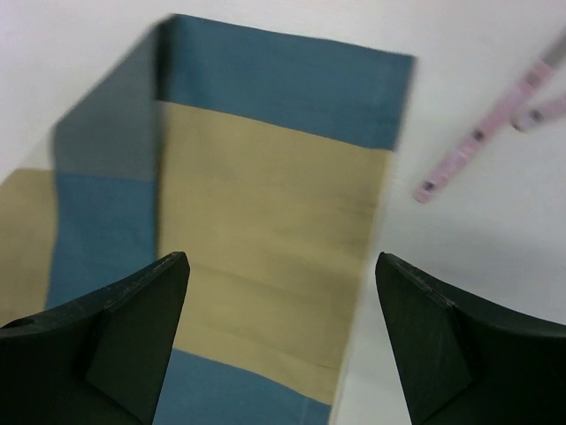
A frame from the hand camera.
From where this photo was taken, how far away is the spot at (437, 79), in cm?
about 23.6 cm
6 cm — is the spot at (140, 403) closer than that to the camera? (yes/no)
no
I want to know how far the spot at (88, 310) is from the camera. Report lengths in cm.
about 8.4 cm
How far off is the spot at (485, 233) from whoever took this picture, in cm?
about 23.6 cm
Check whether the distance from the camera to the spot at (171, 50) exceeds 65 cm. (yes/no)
no
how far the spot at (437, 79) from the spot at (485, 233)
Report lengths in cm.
about 11.0 cm
